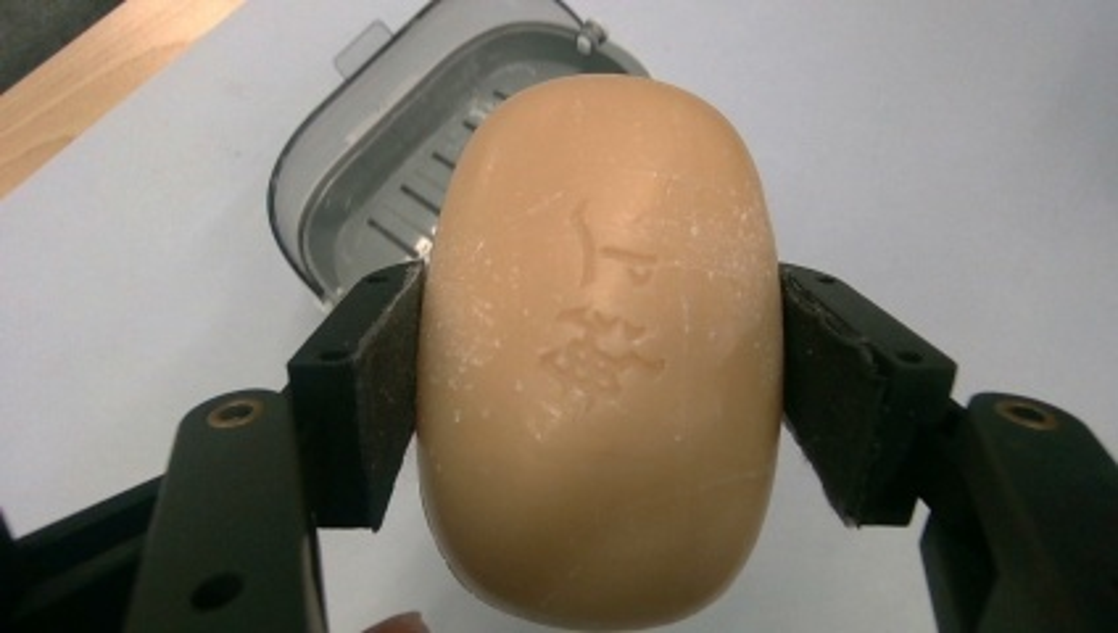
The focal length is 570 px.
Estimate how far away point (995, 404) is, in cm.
7.1
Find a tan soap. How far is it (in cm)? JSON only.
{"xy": [599, 328], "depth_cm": 8.0}
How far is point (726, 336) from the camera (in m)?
0.085
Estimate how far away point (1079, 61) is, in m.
0.250
